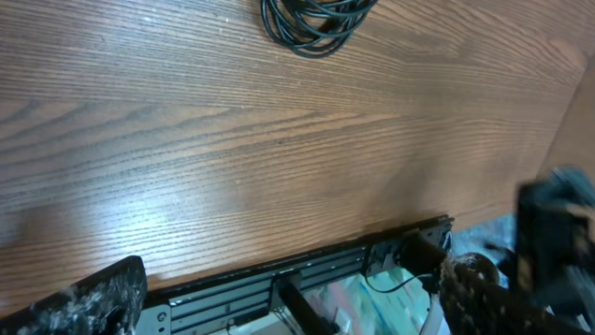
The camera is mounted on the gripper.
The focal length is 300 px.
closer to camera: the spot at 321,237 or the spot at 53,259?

The spot at 53,259.

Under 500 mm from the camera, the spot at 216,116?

Yes.

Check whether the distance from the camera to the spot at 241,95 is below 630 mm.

Yes.

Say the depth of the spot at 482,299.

Around 75 mm.

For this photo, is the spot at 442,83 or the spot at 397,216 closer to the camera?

The spot at 442,83.

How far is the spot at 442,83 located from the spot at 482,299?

Around 454 mm.

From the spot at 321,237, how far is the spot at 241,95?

Around 244 mm.

